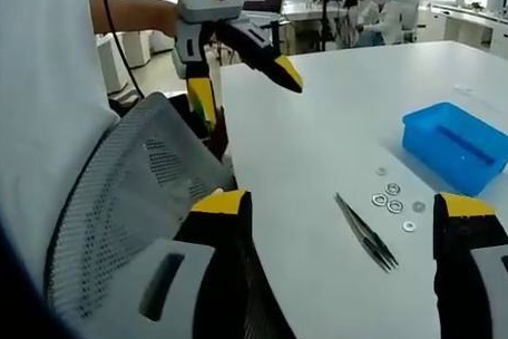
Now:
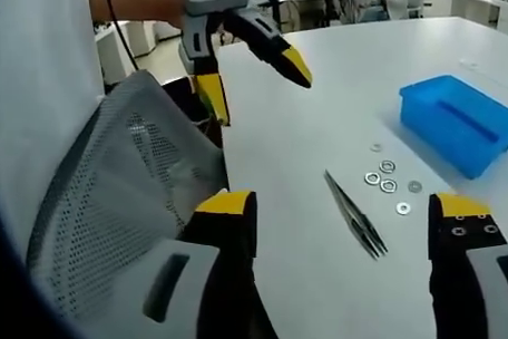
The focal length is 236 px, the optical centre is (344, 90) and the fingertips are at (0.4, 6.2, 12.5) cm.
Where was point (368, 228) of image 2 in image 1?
[379, 245]
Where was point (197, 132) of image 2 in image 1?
[205, 148]
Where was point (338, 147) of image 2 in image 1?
[344, 171]
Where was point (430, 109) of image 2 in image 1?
[430, 135]
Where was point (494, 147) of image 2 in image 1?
[490, 169]
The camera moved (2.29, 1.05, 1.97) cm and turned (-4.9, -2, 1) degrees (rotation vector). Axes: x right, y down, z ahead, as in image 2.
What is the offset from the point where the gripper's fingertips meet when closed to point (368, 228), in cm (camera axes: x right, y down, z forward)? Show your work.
Same point in image 1: (379, 245)
Lens distortion: too large to triangulate
Estimated depth ≈ 20.3 cm
Right of the camera ≈ 2.3 cm
Down from the camera ≈ 13.6 cm
From the fingertips = (right, down, depth) - fingertips = (2.3, 13.6, 20.3) - (0.4, 6.2, 12.5) = (1.9, 7.4, 7.8) cm
Would the fingertips close on that exact spot? no
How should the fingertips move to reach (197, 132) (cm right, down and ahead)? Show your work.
Same point in image 1: (205, 148)
Lens distortion: too large to triangulate
Estimated depth ≈ 26.2 cm
Right of the camera ≈ -19.2 cm
Down from the camera ≈ 5.5 cm
From the fingertips = (right, down, depth) - fingertips = (-19.2, 5.5, 26.2) - (0.4, 6.2, 12.5) = (-19.6, -0.7, 13.7) cm
Would the fingertips close on that exact spot? no
